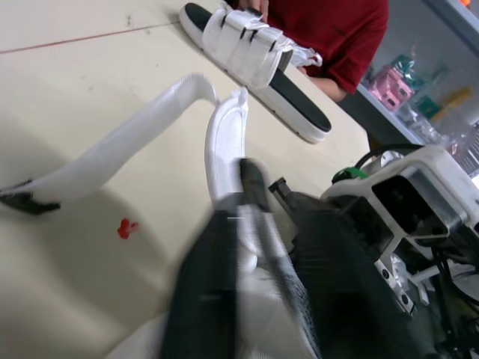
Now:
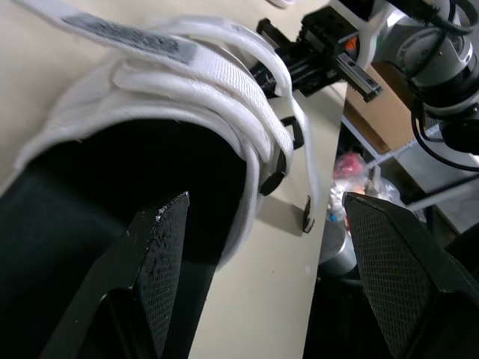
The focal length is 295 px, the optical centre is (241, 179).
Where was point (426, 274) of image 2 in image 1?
on the gripper
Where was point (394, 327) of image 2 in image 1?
on the gripper
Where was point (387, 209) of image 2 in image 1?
on the gripper
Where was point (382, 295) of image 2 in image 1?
on the gripper
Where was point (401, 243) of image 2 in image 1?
on the gripper
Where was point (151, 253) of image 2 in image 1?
on the gripper
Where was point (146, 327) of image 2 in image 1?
on the gripper
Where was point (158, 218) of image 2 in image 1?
on the gripper
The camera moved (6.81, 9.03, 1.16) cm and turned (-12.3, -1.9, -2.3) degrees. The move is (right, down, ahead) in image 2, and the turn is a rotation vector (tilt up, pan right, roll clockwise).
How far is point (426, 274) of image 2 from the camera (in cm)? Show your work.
In image 1: it moves with the camera, so can't triangulate
Depth by eye ~ 6.1 cm
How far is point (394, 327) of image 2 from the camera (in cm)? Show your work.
In image 1: it moves with the camera, so can't triangulate
Depth by eye ~ 7.1 cm
